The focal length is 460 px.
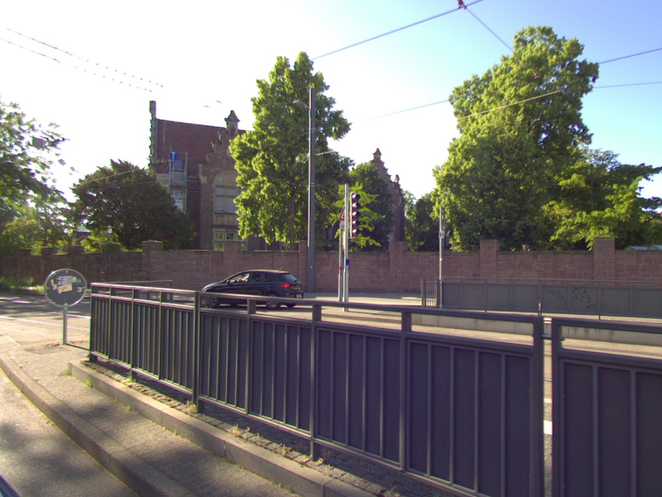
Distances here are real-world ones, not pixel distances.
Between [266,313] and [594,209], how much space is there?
22.9 metres

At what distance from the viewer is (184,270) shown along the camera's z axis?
82.4ft

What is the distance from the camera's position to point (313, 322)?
13.4 m

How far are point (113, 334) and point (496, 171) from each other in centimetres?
1913

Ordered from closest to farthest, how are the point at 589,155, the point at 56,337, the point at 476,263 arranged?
1. the point at 56,337
2. the point at 476,263
3. the point at 589,155

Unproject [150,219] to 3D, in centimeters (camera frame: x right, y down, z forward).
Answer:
(-1392, -217, 3664)

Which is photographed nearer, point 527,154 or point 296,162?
point 527,154

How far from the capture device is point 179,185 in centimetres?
4822

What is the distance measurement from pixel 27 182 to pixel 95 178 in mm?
5304

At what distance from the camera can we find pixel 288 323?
13259 millimetres

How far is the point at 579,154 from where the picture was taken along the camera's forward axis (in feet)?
92.1

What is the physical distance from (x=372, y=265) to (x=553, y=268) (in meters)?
8.81

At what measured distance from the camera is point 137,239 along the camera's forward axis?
120 feet

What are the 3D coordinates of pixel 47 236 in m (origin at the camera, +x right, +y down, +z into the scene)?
(-38.23, -1.51, 64.71)

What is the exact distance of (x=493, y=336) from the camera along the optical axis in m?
10.3

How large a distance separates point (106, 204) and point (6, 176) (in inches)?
256

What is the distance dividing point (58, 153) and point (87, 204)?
4128 mm

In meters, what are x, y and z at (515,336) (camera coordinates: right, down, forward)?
(4.20, 1.94, 10.23)

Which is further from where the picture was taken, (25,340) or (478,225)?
(478,225)

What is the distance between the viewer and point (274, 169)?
95.4ft

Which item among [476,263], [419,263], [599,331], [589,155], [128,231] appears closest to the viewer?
[599,331]

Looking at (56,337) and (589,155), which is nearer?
(56,337)

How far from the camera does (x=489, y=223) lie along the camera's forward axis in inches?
899
